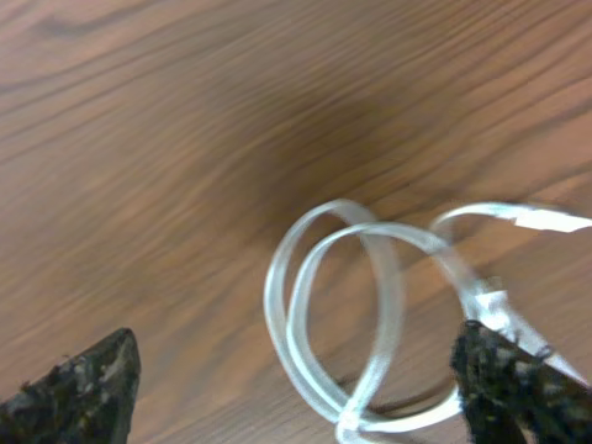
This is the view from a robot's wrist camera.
Q1. how far is it the surface at (495, 222) to the surface at (47, 90)
Use mm. Reply in plain English.
A1. The distance is about 286 millimeters.

Q2. quick check: the surface at (47, 90) or the surface at (477, 366) closer to cam? Reply in plain English.
A2. the surface at (477, 366)

Q3. Measure the surface at (197, 70) to the surface at (398, 291), straight line. Use mm. Reply in plain English.
A3. I get 179 millimeters.

